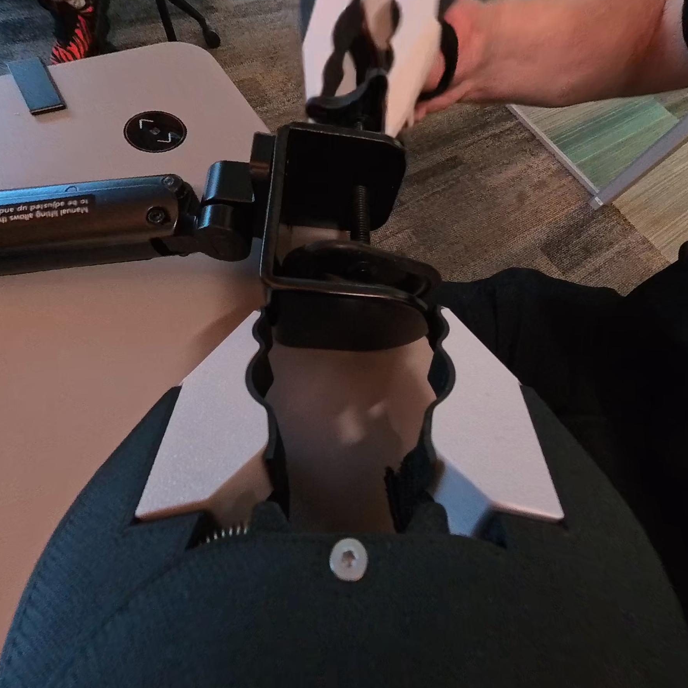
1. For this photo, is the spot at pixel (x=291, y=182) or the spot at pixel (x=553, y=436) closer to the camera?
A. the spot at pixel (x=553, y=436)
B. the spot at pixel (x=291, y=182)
A
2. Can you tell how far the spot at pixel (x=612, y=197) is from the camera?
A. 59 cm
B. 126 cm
B
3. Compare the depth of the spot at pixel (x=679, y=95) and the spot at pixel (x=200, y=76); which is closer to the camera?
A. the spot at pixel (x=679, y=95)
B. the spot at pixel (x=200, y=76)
B
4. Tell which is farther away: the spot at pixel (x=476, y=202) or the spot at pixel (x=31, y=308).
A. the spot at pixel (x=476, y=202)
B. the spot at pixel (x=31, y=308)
A
